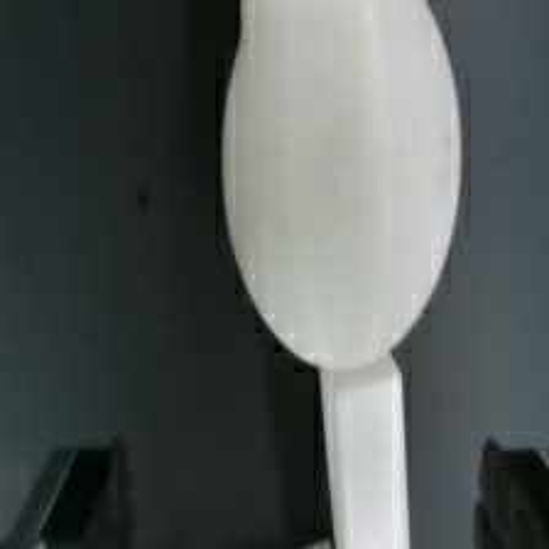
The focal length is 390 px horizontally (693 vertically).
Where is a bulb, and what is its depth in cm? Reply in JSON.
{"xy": [332, 185], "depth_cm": 8.8}
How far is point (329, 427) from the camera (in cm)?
13.2
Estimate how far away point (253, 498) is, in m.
0.154
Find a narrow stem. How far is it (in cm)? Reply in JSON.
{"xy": [368, 454], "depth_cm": 11.9}
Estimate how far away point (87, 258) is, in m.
0.131
